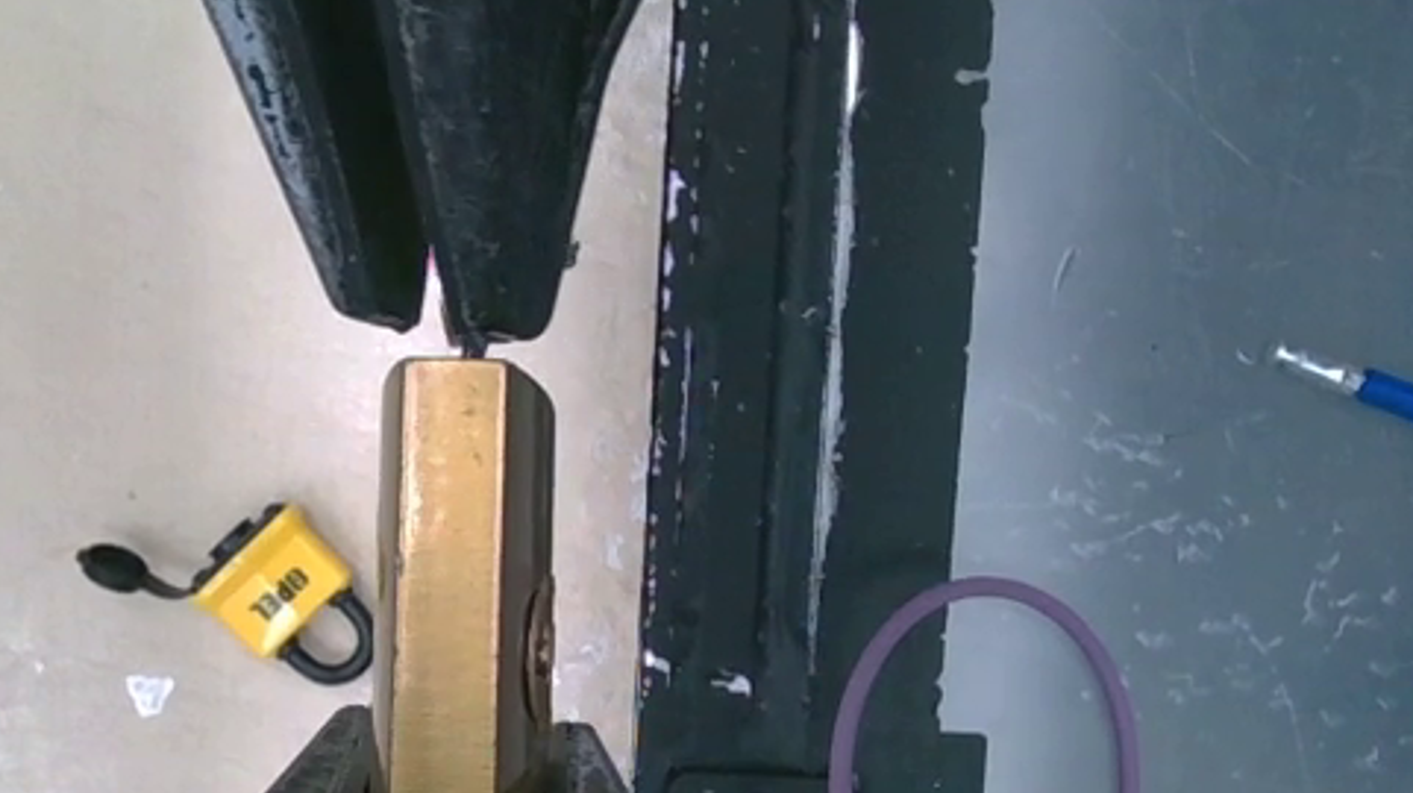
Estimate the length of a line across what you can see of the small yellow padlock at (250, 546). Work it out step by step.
Actual size ≈ 4.3 cm
Edge pixels: (219, 619), (269, 506)
Apparent size = √((269 − 219)² + (619 − 506)²) = 124 px
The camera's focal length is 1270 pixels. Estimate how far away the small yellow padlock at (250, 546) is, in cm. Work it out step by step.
Distance from the camera = focal length × actual size ÷ apparent size = 1270 × 4.3 ÷ 124 = 44.0 cm
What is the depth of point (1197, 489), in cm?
45.5
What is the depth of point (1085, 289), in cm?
45.0
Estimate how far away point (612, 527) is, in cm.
46.3
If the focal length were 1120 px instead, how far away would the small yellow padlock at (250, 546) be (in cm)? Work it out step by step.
Distance from the camera = focal length × actual size ÷ apparent size = 1120 × 4.3 ÷ 124 = 38.8 cm
